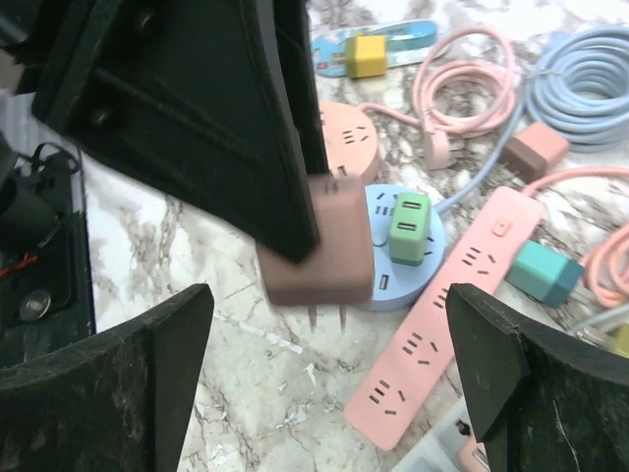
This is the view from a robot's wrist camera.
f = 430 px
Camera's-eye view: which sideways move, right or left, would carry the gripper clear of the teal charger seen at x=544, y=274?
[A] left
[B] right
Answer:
[A] left
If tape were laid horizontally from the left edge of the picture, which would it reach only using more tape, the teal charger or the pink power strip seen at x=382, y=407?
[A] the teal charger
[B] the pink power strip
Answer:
[A] the teal charger
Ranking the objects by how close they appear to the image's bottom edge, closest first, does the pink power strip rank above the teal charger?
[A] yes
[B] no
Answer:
[A] yes
